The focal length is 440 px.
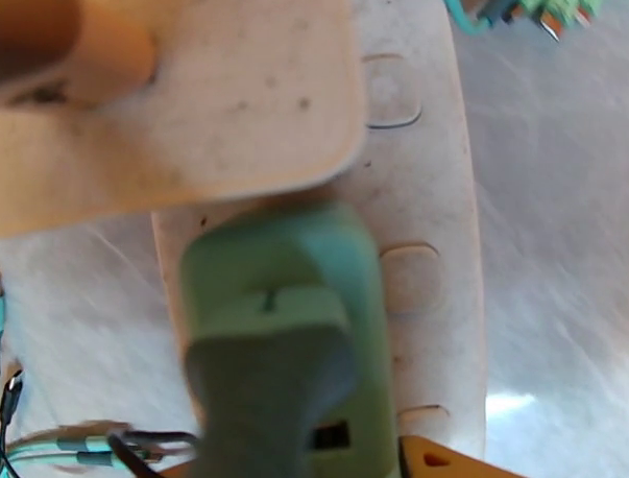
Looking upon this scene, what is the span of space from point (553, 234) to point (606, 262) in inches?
1.07

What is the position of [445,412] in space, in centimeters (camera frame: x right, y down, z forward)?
(3.4, 4.5, 10.3)

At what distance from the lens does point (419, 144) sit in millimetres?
92

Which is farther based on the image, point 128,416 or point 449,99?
point 128,416

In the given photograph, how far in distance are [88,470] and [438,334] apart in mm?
155

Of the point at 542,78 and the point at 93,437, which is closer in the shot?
the point at 542,78

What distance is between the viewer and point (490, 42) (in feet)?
0.392

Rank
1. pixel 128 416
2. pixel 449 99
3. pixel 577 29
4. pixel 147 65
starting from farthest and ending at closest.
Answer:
pixel 128 416 → pixel 577 29 → pixel 449 99 → pixel 147 65

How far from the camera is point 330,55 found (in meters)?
0.064

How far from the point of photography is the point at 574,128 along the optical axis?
0.123 metres

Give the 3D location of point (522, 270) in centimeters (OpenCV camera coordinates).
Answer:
(6.7, 1.0, 13.0)

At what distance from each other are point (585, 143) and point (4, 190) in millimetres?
163

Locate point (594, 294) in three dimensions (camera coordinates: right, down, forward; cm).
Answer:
(9.9, 2.0, 13.1)

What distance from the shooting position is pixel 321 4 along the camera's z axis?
62 millimetres

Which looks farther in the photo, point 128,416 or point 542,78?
point 128,416

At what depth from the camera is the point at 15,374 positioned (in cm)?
14.0

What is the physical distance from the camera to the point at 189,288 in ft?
0.229

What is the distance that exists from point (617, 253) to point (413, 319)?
0.091m

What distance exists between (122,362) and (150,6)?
0.388 ft

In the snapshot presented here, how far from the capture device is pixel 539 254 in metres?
0.129

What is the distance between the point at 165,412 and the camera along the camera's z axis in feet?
0.460

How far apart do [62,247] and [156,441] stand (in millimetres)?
77

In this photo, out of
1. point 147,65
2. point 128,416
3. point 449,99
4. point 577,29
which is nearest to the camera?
point 147,65
